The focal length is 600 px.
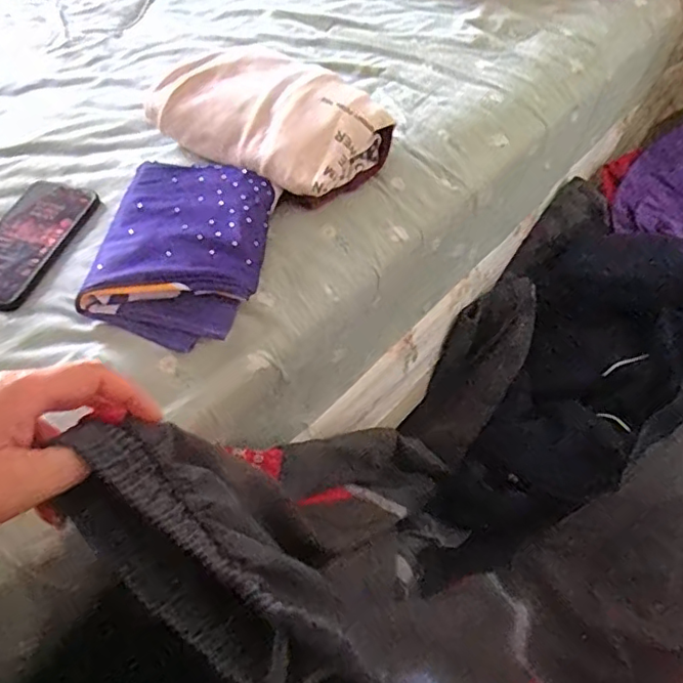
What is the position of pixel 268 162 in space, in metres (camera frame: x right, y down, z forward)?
(-0.075, -0.184, 0.616)

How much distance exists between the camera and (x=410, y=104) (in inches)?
30.46

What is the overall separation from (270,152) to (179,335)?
0.723 ft

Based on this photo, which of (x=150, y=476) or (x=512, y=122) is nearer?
(x=150, y=476)

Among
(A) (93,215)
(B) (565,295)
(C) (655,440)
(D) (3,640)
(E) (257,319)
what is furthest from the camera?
(B) (565,295)

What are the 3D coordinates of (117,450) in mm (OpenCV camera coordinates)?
(-114, 55, 300)

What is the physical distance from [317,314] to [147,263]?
0.165 meters

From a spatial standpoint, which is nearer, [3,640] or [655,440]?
[3,640]

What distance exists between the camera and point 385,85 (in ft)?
2.623

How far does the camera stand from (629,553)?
0.720 metres

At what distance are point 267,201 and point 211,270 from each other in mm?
110

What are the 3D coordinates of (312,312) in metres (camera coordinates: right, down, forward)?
(-0.028, -0.028, 0.584)

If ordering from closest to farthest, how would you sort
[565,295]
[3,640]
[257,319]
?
[3,640] < [257,319] < [565,295]

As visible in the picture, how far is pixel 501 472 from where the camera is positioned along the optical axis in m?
0.805

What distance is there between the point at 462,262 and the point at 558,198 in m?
0.256

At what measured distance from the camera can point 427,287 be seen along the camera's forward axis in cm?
75.4

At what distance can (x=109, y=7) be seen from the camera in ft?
3.123

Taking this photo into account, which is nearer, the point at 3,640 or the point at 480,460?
the point at 3,640

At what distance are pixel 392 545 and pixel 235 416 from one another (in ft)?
0.884

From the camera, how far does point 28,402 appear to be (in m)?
0.275

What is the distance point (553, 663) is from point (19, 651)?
56.3 cm

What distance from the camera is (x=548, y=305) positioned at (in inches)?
34.68

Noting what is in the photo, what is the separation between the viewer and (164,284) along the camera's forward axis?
1.738ft
